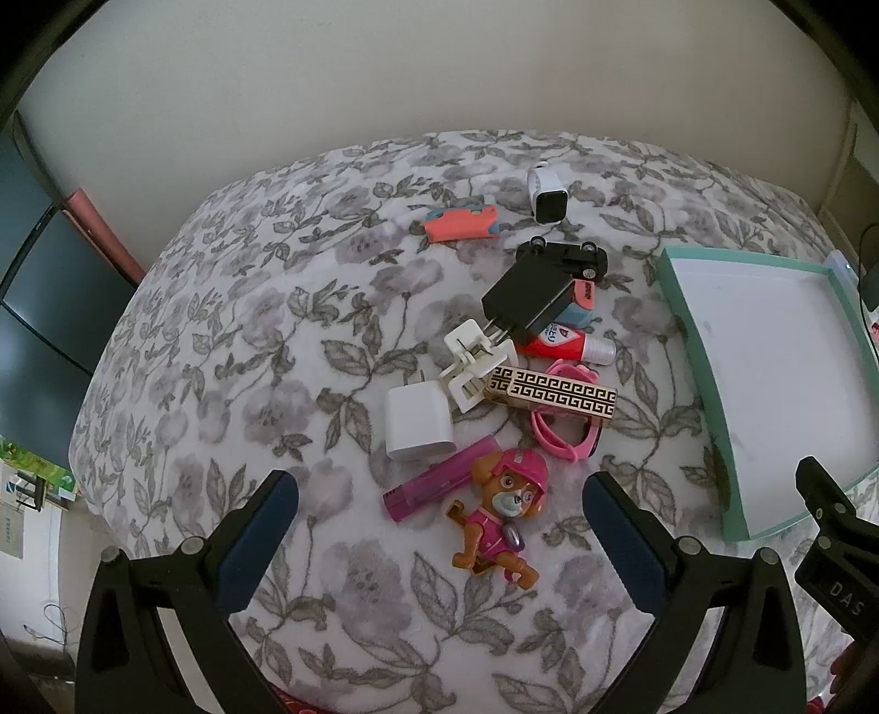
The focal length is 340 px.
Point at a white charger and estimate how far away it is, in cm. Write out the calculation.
Location: (418, 423)
Edges: (385, 424), (451, 416)
Span in pixels = √((451 - 385)² + (424 - 416)²) = 66 px
True span ≈ 4.1 cm
Depth = focal length × true span / span in pixels = 340 × 4.1 / 66 = 21.1 cm
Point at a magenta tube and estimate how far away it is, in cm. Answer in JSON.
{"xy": [434, 484], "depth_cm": 19.6}
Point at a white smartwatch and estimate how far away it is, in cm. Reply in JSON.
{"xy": [547, 195], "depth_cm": 25.1}
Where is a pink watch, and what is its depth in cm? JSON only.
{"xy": [566, 434], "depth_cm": 20.3}
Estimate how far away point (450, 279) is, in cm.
27.9
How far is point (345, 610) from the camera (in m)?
0.176
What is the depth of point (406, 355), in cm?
25.3
